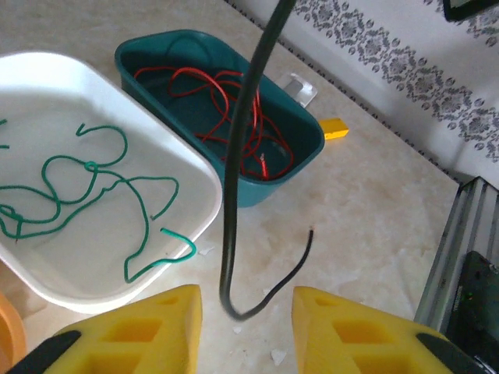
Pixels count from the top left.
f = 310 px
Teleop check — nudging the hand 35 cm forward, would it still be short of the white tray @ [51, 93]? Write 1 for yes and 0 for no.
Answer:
0
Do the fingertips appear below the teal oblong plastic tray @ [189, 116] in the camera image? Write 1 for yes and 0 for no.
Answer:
1.
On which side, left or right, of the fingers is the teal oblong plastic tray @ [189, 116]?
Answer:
For the teal oblong plastic tray @ [189, 116], it's left.
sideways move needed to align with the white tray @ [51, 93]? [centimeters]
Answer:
About 20.5 cm to the left.
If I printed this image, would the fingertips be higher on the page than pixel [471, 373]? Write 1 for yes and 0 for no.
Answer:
1.
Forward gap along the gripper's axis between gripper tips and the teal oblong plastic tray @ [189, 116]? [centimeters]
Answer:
33.1 cm more.
